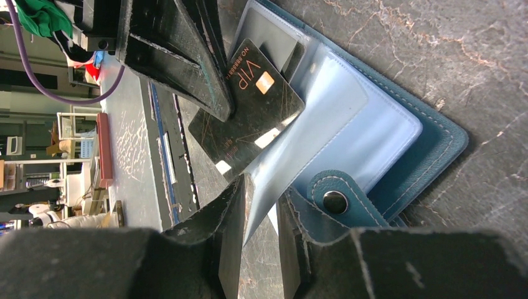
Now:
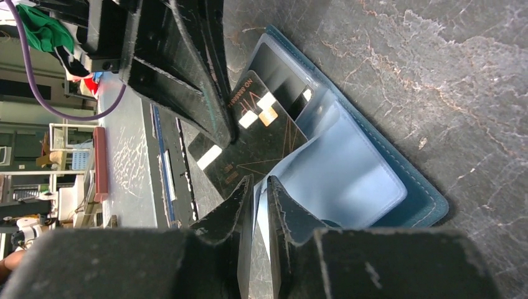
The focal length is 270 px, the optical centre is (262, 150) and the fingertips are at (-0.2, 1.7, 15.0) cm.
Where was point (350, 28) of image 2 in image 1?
out of view
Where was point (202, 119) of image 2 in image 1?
[201, 93]
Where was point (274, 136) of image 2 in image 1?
[271, 103]
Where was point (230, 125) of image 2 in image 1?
[229, 96]
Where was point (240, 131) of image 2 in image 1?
[238, 102]
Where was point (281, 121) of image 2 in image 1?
[278, 86]
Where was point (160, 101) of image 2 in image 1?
[158, 79]
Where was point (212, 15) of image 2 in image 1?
out of view
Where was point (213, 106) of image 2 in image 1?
[211, 79]
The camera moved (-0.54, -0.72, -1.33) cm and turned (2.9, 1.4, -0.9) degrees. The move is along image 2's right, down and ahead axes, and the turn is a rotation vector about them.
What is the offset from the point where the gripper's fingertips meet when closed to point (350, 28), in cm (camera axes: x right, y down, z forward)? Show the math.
Match in image 1: out of view, so can't triangulate
Depth ≈ 14.4 cm
Right of the camera = (x - centre x) × depth / focal length = (350 - 262) × 14.4 / 270 = 4.7 cm
Down from the camera = (y - centre y) × depth / focal length = (28 - 150) × 14.4 / 270 = -6.5 cm
From the fingertips = (right, down, depth) - fingertips = (4.7, -6.5, 14.4) - (-0.2, 1.7, 15.0) = (4.9, -8.2, -0.6) cm
Between the fingers? no
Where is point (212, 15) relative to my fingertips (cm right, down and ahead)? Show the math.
Match in image 1: out of view, so can't triangulate
Depth ≈ 16.6 cm
Right of the camera = (x - centre x) × depth / focal length = (212 - 262) × 16.6 / 270 = -3.1 cm
Down from the camera = (y - centre y) × depth / focal length = (15 - 150) × 16.6 / 270 = -8.3 cm
From the fingertips = (right, down, depth) - fingertips = (-3.1, -8.3, 16.6) - (-0.2, 1.7, 15.0) = (-2.9, -10.0, 1.6) cm
Between the fingers? no
